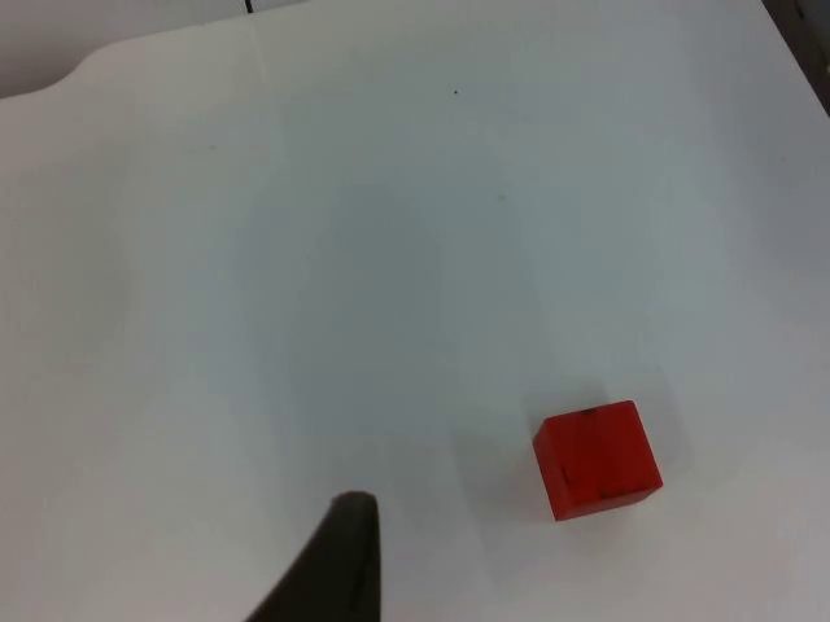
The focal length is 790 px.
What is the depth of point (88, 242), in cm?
52.6
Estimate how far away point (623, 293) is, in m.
0.506
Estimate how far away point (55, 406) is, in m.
0.481
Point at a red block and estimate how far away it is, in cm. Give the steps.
Pixel: (594, 456)
Edge pixels: (543, 474), (647, 444)
Span in pixels = √((647 - 543)² + (474 - 444)²) = 108 px
Actual span ≈ 6.0 cm
Depth = focal length × actual span / span in pixels = 790 × 6.0 / 108 = 43.9 cm
